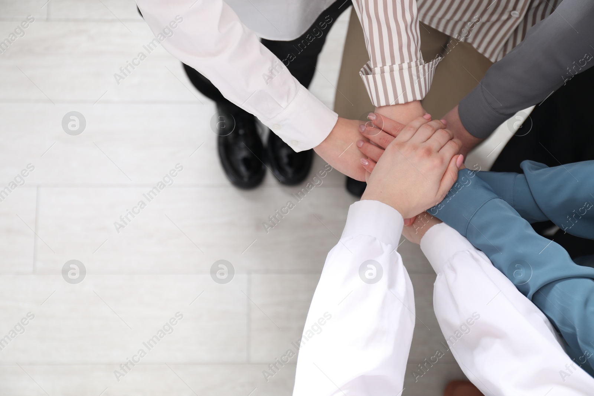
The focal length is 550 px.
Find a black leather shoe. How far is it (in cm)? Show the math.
Location: (240, 148)
Edges: (223, 104), (251, 187)
Size in pixels = √((251 - 223)² + (187 - 104)²) = 88 px
True size ≈ 22.0 cm
Depth = focal length · true size / size in pixels = 550 · 22.0 / 88 = 137.5 cm
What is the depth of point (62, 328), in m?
1.290
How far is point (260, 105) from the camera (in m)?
0.929
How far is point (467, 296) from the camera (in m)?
0.794
